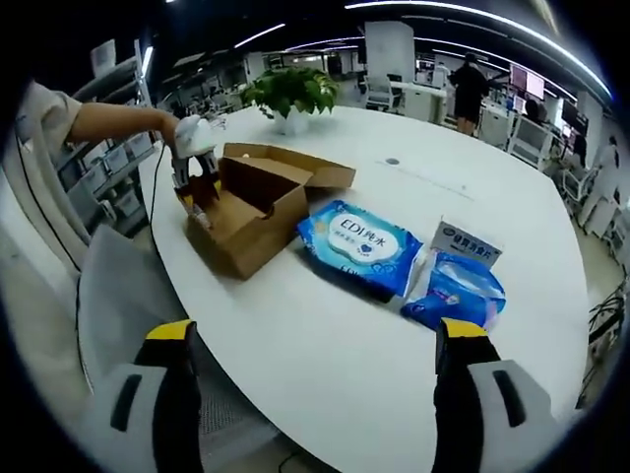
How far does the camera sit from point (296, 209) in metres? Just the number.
0.332
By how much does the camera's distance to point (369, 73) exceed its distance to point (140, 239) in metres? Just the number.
2.468
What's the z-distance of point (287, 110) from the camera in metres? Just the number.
0.615
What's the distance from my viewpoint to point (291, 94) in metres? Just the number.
0.623
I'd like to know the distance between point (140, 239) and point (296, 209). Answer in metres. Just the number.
2.322
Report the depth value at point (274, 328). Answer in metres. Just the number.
0.251
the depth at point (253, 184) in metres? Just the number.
0.429
